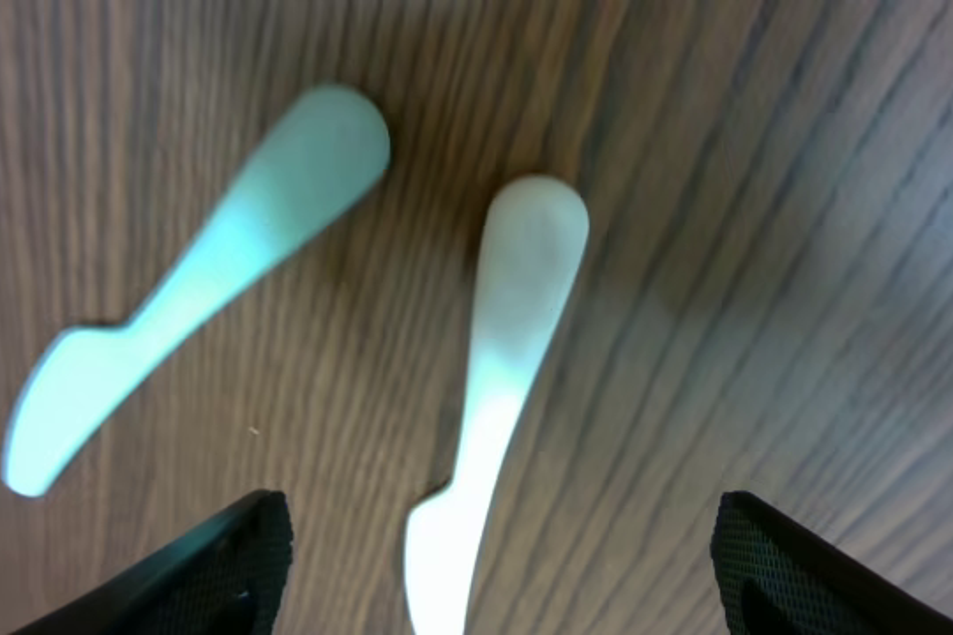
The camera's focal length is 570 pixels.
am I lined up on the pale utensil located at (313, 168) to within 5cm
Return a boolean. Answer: false
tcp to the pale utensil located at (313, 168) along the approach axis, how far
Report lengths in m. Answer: 0.055m
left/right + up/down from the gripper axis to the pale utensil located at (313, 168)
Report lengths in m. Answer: left: 0.039m, up: 0.048m
